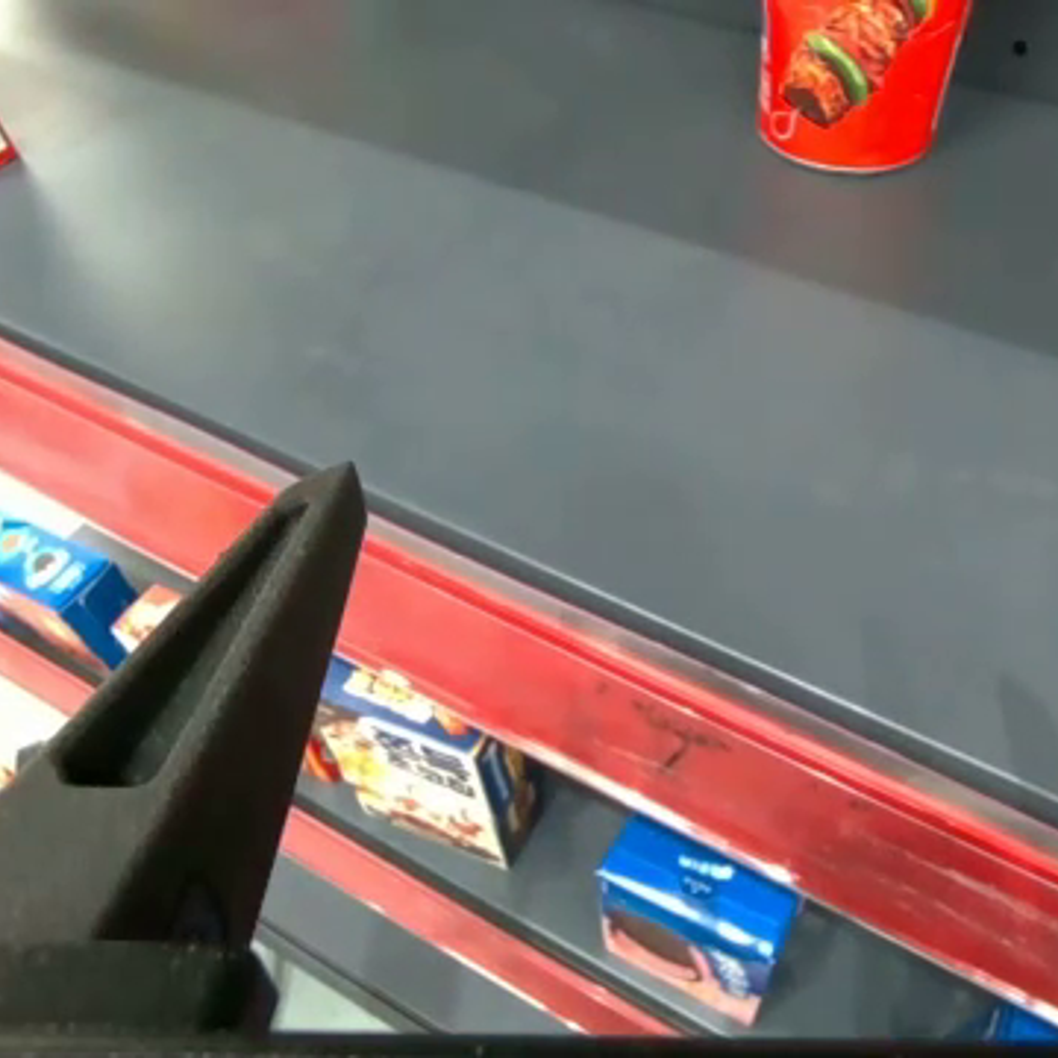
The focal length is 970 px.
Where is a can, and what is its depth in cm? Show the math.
Position in the image: (859, 54)
Edge pixels: (759, 86), (944, 86)
Apparent size = 944 - 759 = 185 px
Physical size: about 6.2 cm
Distance from the camera = focal length * physical size / apparent size = 970 * 6.2 / 185 = 32.5 cm
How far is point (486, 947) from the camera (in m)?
0.556
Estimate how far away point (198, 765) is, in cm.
7.8
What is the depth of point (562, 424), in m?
0.269
